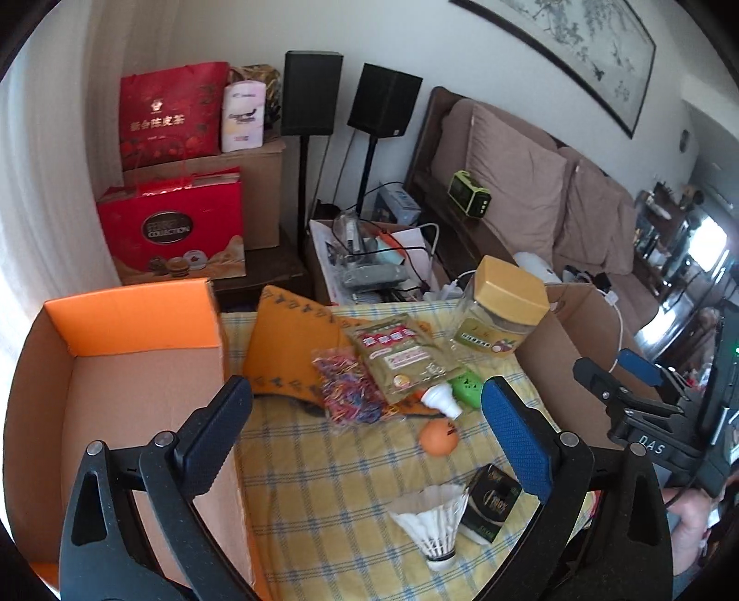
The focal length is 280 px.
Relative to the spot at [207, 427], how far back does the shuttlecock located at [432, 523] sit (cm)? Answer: 9.1 cm
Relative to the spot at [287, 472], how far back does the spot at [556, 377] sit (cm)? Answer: 13.9 cm
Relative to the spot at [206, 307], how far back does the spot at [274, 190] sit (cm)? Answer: 35.2 cm
